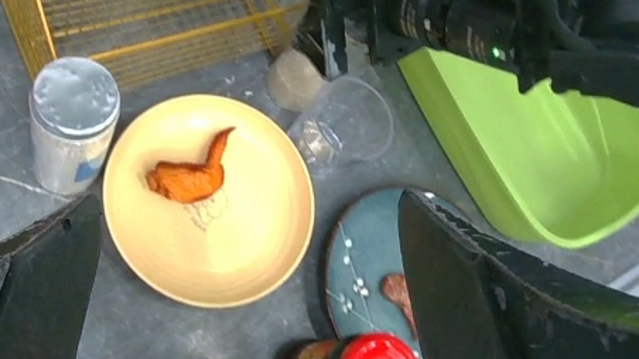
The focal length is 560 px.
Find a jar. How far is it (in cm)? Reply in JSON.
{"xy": [75, 102], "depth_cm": 36.5}
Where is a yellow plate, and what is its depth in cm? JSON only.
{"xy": [217, 252], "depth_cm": 51.1}
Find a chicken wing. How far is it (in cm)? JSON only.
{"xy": [183, 181], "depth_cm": 50.1}
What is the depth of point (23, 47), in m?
0.513
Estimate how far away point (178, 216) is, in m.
0.510
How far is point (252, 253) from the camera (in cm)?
52.2
